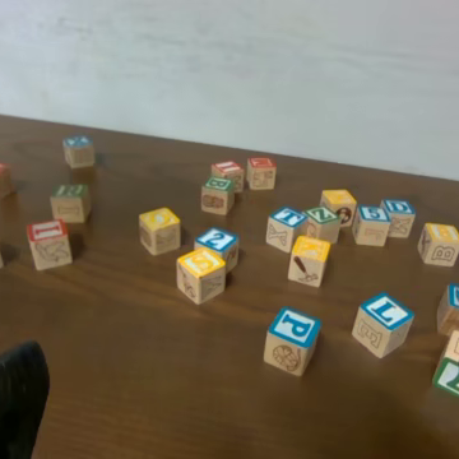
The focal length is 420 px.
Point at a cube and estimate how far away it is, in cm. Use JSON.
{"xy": [385, 319], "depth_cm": 30.1}
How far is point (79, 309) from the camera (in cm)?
32.6
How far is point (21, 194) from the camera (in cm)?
46.4
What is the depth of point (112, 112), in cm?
63.5
